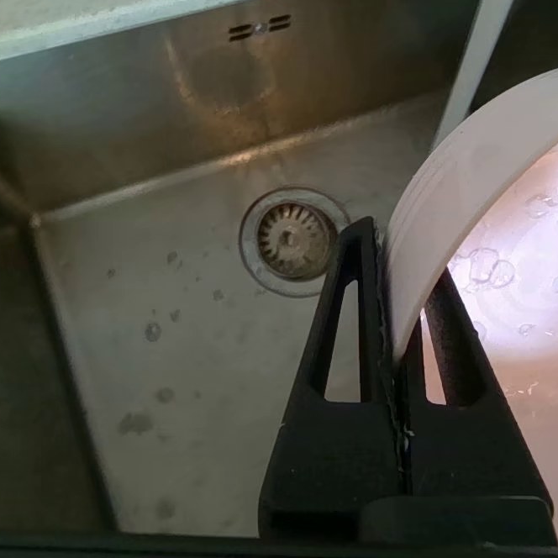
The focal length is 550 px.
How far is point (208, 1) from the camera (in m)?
0.391
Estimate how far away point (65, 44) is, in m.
0.375
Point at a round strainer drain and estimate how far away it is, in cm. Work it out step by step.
Location: (295, 220)
Edge pixels: (267, 288), (308, 189)
Span in the image = sqrt((308 - 267)^2 + (288 - 189)^2) = 107 px
Real span: about 11.7 cm
Depth = focal length * real span / span in the image = 550 * 11.7 / 107 = 60.1 cm
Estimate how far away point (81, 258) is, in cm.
54.2
